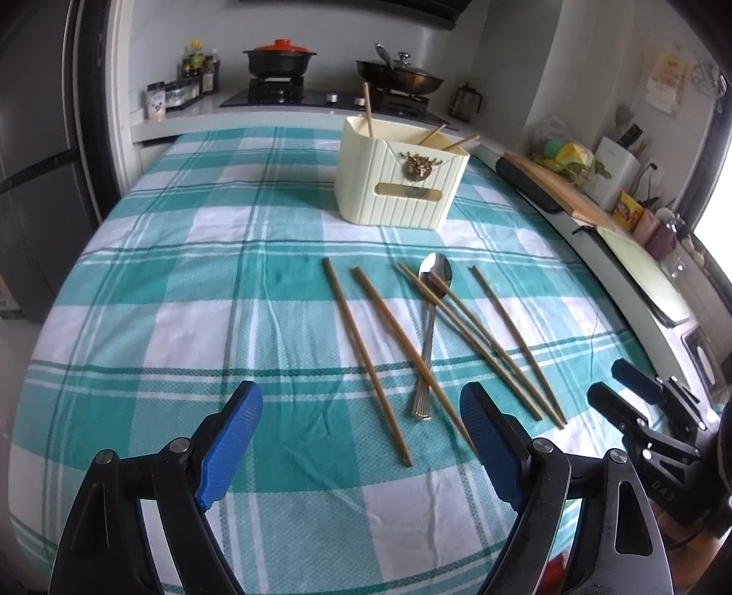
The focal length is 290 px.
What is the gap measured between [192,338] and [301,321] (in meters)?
0.10

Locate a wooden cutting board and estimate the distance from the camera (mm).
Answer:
(561, 193), 549 mm

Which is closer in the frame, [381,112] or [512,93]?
[381,112]

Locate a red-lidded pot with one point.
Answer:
[279, 55]

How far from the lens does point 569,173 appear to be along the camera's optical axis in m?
0.76

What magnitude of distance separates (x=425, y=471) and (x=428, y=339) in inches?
4.95

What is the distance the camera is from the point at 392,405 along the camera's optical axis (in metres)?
0.22

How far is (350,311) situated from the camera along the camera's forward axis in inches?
11.09

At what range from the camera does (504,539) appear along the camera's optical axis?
147 mm

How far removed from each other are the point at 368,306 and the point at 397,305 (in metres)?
0.03

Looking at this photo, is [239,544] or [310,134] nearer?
[239,544]

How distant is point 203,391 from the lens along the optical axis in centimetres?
19.6

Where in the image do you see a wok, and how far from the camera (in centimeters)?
(400,76), 74.2 centimeters

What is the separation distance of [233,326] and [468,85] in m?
1.47

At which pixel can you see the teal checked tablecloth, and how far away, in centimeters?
(173,302), 24.6 centimeters

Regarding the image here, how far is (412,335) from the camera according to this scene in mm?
275

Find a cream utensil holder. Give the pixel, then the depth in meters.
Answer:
(400, 183), 0.357 meters

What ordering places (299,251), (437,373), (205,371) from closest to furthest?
(205,371) < (437,373) < (299,251)

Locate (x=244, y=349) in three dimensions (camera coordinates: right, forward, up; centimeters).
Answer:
(-10.3, 23.0, -4.4)

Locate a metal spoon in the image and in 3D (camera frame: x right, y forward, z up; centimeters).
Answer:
[431,325], at (6.5, 28.6, -2.8)

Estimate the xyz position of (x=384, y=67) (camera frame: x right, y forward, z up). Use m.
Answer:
(0.064, 0.715, 0.729)

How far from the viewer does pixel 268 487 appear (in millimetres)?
159

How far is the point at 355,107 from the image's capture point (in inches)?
29.92
